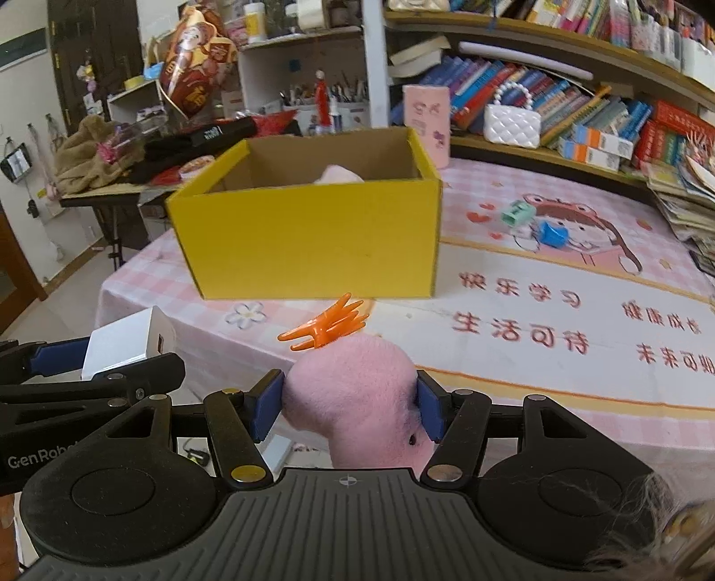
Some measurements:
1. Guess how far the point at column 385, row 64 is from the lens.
Roughly 57.2 centimeters
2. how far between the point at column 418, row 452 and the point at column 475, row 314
Roughly 19.5 centimeters
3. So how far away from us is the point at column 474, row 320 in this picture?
Roughly 28.0 centimeters
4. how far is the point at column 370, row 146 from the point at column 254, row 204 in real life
Roughly 22.3 centimeters
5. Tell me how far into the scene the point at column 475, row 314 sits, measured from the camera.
Roughly 28.5 centimeters
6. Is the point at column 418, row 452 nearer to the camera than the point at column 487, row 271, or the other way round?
The point at column 418, row 452
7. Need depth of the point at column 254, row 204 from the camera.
Roughly 25.3 centimeters
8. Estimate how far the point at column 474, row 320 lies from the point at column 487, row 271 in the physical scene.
Roughly 7.9 centimeters
